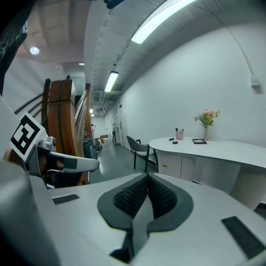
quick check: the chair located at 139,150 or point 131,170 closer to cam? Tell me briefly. I'd say the chair located at 139,150.
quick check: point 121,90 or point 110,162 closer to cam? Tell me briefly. I'd say point 110,162.
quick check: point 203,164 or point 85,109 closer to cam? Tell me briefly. I'd say point 203,164.
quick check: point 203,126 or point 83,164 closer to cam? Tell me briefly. I'd say point 83,164.
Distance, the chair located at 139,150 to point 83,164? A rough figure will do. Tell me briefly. Looks like 1.2 metres.
